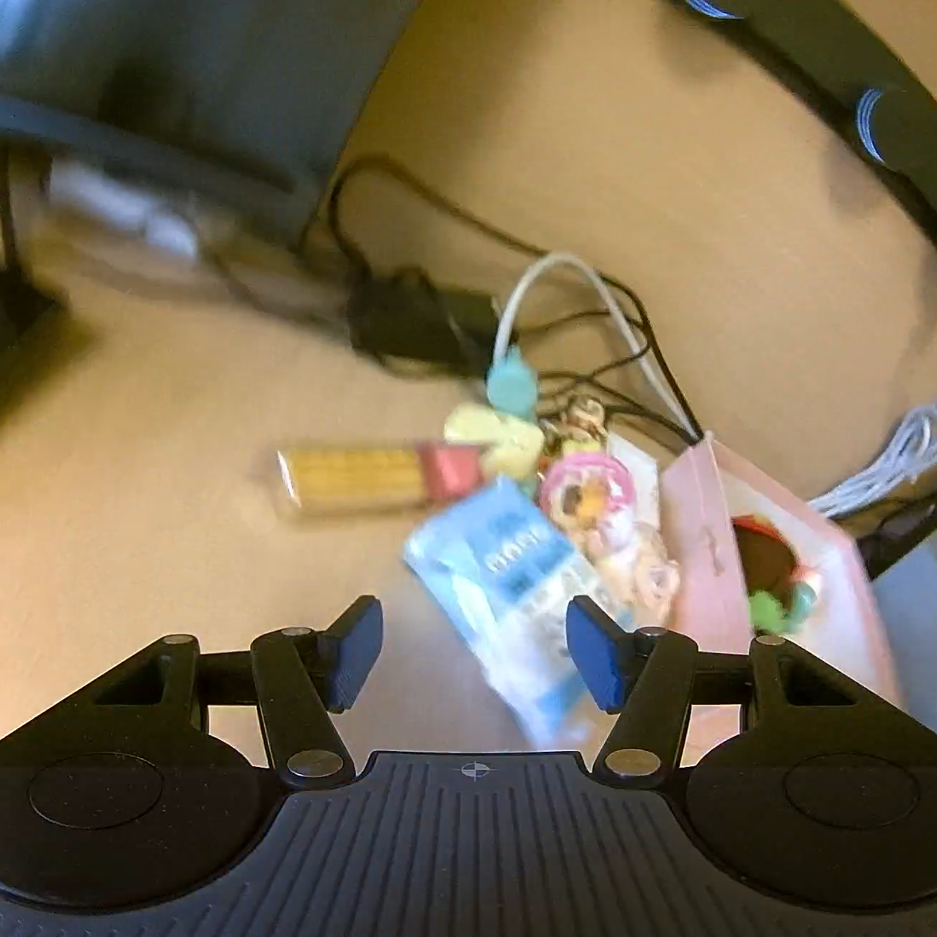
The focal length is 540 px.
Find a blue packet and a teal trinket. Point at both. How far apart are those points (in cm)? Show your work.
Blue packet: pixel (508, 570), depth ≈ 23.2 cm
Teal trinket: pixel (512, 383), depth ≈ 30.7 cm
Offset across the image ≈ 9.5 cm
Depth offset = 30.7 − 23.2 = 7.5 cm
Distance = √(offset across the image² + depth offset²) = √(9.5² + 7.5²) = 12.1 cm
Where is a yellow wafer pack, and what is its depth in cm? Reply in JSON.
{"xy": [371, 473], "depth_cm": 23.7}
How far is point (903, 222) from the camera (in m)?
0.276
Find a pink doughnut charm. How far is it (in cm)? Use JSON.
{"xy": [584, 498], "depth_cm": 30.4}
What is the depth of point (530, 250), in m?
0.361
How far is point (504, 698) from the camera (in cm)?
22.9
